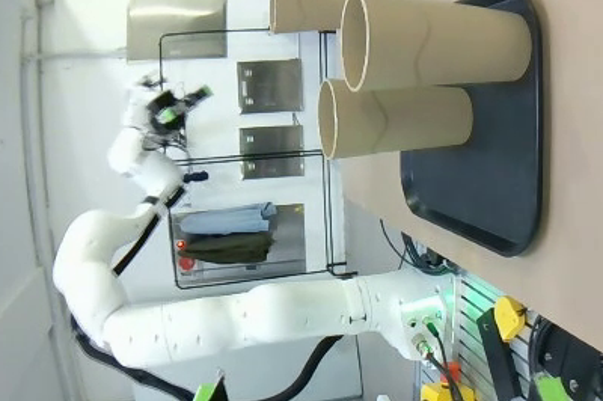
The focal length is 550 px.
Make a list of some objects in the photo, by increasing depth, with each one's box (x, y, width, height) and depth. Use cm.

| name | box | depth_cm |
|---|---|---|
| beige cup | [318, 80, 154, 78] | 52.6 |
| yellow plastic connector | [494, 295, 32, 47] | 79.4 |
| metal wall box | [238, 59, 65, 56] | 411.9 |
| metal wall box | [240, 125, 65, 54] | 418.8 |
| dark green cloth | [179, 232, 94, 33] | 422.6 |
| blue cloth | [179, 202, 97, 33] | 422.7 |
| metal wall box | [170, 204, 136, 84] | 436.7 |

